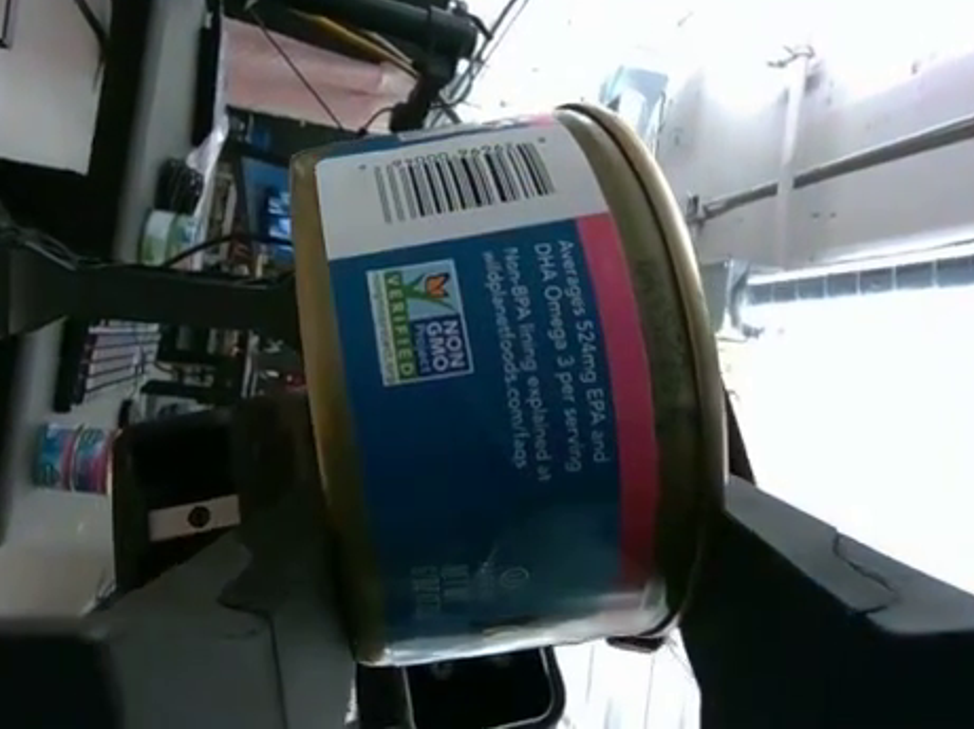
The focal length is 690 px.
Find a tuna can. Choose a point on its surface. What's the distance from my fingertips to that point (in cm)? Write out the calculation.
Where the fingertips would meet: at (517, 475), depth ≈ 11.0 cm
Tuna can: at (516, 391), depth ≈ 8.0 cm
Forward = object depth - fingertip depth = 8.0 - 11.0 = -3.0 cm
Right of the fingertips ≈ -0.3 cm
Down from the fingertips ≈ -1.5 cm
Straight-line distance = sqrt(forward^2 + right^2 + down^2) = sqrt((-3.0)^2 + (-0.3)^2 + (-1.5)^2) = 3.4 cm
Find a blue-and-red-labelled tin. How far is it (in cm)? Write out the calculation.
Pixel: (75, 451)
Edge pixels: (70, 491), (78, 426)
Size in the image = sqrt((78 - 70)^2 + (491 - 426)^2) = 65 px
Physical size ≈ 7.9 cm
Depth = focal length * physical size / size in the image = 690 * 7.9 / 65 = 83.9 cm
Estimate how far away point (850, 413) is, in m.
2.288
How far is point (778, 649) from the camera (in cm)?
7.2
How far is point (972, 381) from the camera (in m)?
1.924
